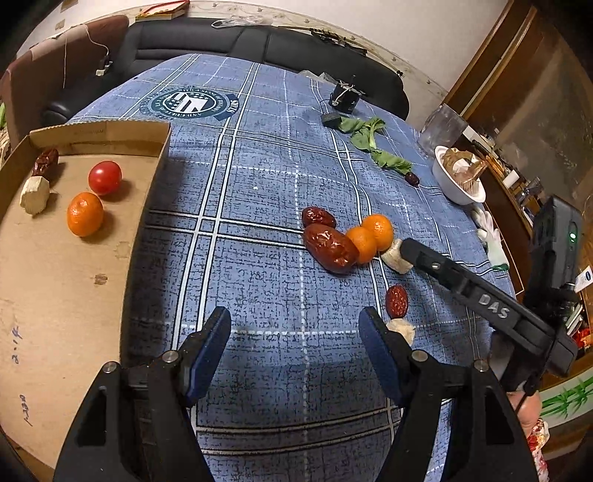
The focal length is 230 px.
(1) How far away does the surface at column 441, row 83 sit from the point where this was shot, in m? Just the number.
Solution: 1.015
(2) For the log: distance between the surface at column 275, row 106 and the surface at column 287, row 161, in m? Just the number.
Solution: 0.173
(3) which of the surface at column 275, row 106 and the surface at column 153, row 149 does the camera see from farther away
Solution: surface at column 275, row 106
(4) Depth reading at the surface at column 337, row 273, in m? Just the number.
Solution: 0.189
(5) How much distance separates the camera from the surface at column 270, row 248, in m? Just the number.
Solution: 0.180
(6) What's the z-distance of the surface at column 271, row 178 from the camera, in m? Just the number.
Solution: 0.220
